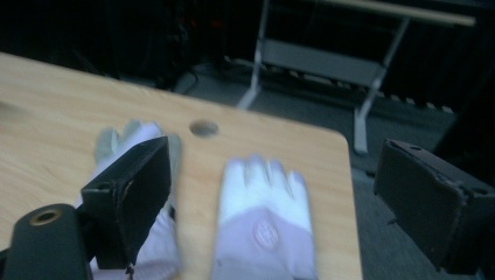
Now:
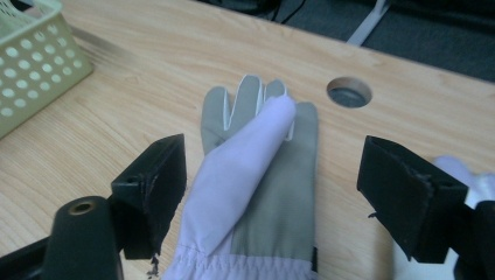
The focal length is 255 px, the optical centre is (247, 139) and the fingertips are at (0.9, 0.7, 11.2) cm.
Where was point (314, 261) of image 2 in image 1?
[172, 214]
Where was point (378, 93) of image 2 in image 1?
[222, 127]
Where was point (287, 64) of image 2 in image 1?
[163, 114]
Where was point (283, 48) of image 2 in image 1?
[161, 105]
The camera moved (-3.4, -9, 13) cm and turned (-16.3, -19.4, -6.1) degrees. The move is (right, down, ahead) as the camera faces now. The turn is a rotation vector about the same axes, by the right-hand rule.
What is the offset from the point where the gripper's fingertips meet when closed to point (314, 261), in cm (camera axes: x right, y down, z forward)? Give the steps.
Match in image 1: (172, 214)
Lens distortion: small
Without the rotation = (172, 214) rotated by (16.3, 19.4, 6.1) degrees = (259, 134)
Parallax in y = 134 − 261 = -127 px
Pixels from centre = 134 − 139 = -5 px
Depth = (focal length × move down − pixels from centre × move ahead) / parallax = (255 × (-9) − (-5) × 13) / (-127) = (-2295 − (-65)) / (-127) = -2230 / (-127) = 17.6 cm
Right of the camera = (x − centre x) × depth / focal length = (314 − 247) × 17.6 / 255 = 4.6 cm
Down from the camera = (y − centre y) × depth / focal length = (261 − 139) × 17.6 / 255 = 8.4 cm
Offset = (right, down, depth) − fingertips = (4.6, 8.4, 17.6) − (0.9, 0.7, 11.2) = (3.7, 7.7, 6.4) cm
Between the fingers? no
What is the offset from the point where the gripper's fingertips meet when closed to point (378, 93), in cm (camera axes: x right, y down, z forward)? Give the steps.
Match in image 1: (222, 127)
Lens distortion: small
Without the rotation = (222, 127) rotated by (16.3, 19.4, 6.1) degrees = (317, 51)
Parallax in x = 317 − 378 = -61 px
Pixels from centre = 317 − 247 = 70 px
Depth = (focal length × move right − pixels from centre × move ahead) / parallax = (255 × (-3.4) − 70 × 13) / (-61) = (-867 − 910) / (-61) = -1777 / (-61) = 29.1 cm
Right of the camera ≈ 15.1 cm
Down from the camera ≈ -5.3 cm
Offset = (right, down, depth) − fingertips = (15.1, -5.3, 29.1) − (0.9, 0.7, 11.2) = (14.2, -6.0, 17.9) cm
Between the fingers? no
